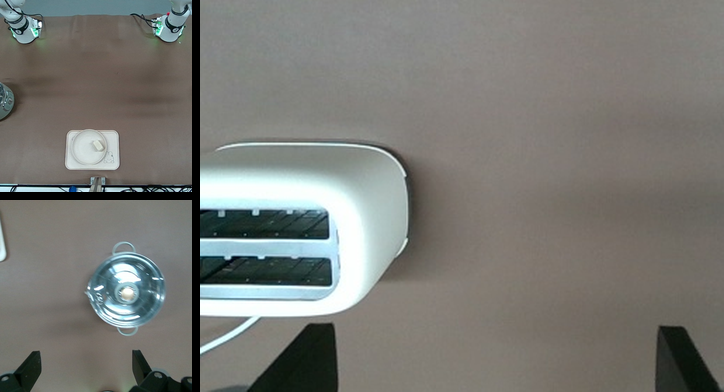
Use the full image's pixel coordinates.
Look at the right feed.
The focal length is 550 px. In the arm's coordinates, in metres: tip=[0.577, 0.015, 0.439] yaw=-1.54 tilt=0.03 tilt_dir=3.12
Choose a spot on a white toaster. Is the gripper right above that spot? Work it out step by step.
White toaster: at (258, 223)
Where the gripper would land: (521, 162)
Offset right in the image: about -0.246 m
Offset up in the image: about -0.037 m
Image right, in the arm's axes = (cos(yaw), sin(yaw)) = (cos(-1.54), sin(-1.54)) = (0.031, -1.000)
Image up, in the arm's axes = (-sin(yaw), cos(yaw)) = (1.000, 0.031)
Move = offset right * image right + offset up * image up = -0.246 * (0.031, -1.000) + (-0.037) * (1.000, 0.031) = (-0.045, 0.245) m
Target = tip + move = (0.577, 0.015) + (-0.045, 0.245) = (0.532, 0.260) m
Length of the move = sqrt((-0.045)^2 + 0.245^2) = 0.249 m
Lined up (within 0.02 m)? 0.249 >= 0.02, so no
